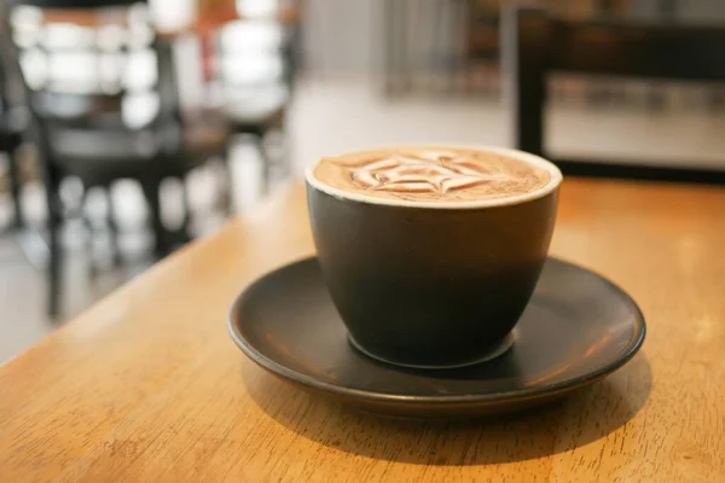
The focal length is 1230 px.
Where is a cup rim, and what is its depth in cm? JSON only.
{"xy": [447, 205], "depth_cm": 42.2}
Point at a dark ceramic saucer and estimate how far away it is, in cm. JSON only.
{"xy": [509, 382], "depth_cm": 44.3}
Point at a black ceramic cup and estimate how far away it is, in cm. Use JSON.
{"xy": [433, 269], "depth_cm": 43.2}
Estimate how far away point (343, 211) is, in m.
0.438
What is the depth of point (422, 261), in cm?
43.1
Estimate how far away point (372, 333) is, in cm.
45.5
